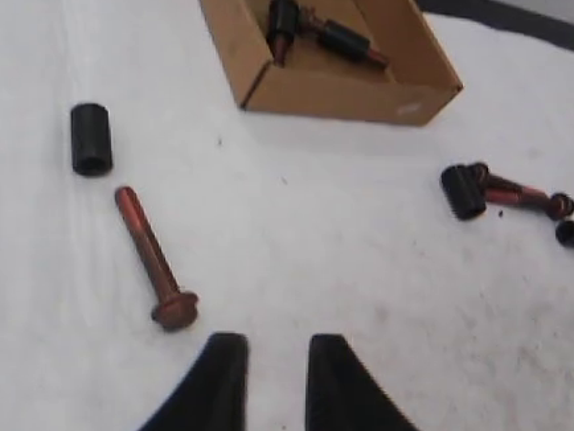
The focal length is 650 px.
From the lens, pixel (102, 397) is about 24.5 cm away.
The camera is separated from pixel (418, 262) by 37.3 cm.
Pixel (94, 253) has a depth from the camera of 27.9 cm.
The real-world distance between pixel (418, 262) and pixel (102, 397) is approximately 19.7 cm.
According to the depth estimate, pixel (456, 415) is 32.1 cm from the camera.
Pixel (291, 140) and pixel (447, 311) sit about 13.1 cm from each other.
